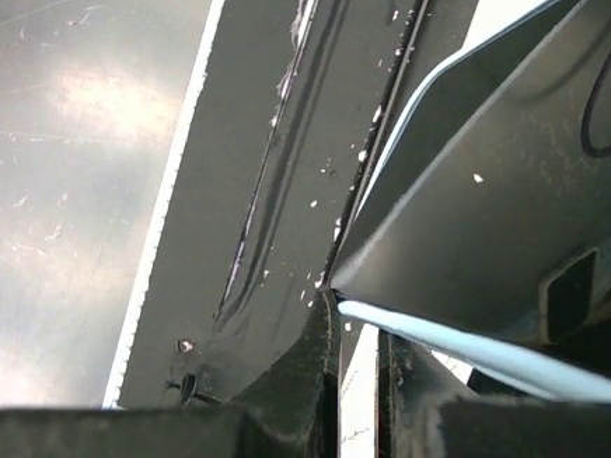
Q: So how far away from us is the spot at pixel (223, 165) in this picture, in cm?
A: 36.6 centimeters.
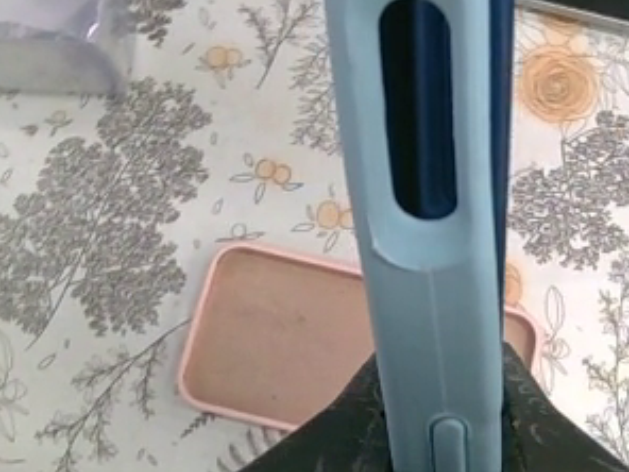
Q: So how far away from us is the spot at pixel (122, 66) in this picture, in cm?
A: 39.9 centimeters.
